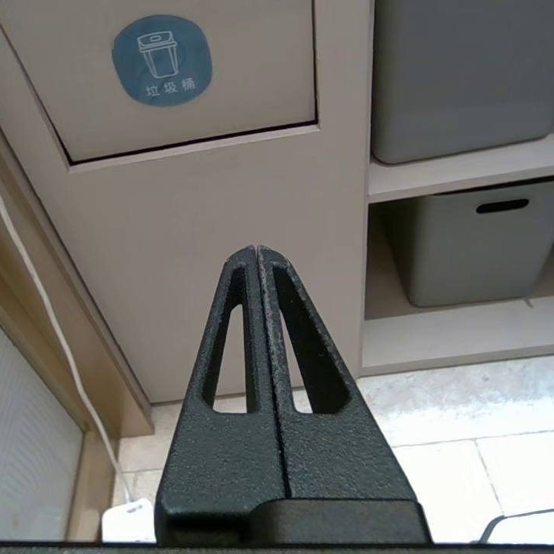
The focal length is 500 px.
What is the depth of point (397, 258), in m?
1.059
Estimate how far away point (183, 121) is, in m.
0.590
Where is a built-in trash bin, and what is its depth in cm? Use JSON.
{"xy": [470, 237], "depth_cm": 85.4}
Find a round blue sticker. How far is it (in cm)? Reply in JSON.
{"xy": [162, 60], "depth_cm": 53.1}
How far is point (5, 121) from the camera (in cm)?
57.9
